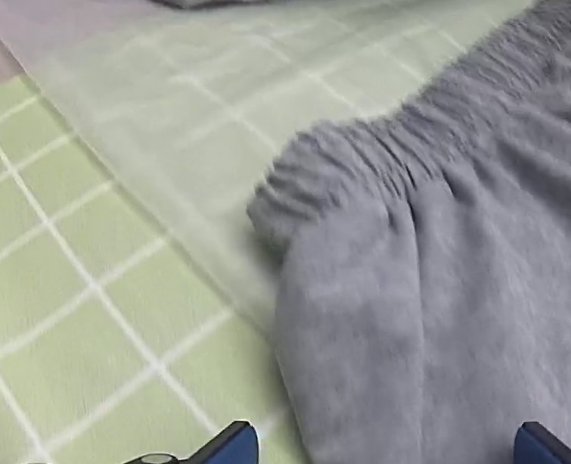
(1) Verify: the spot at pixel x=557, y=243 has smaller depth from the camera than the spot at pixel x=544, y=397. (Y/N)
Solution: N
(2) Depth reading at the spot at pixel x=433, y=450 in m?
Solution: 0.149 metres
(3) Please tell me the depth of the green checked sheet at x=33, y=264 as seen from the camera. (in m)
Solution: 0.190 metres
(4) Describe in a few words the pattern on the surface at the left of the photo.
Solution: White grid lines forming checks
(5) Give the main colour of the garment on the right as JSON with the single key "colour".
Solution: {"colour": "grey"}
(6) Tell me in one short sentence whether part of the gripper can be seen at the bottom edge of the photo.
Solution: Yes, parts of the gripper can be seen at the bottom edge.
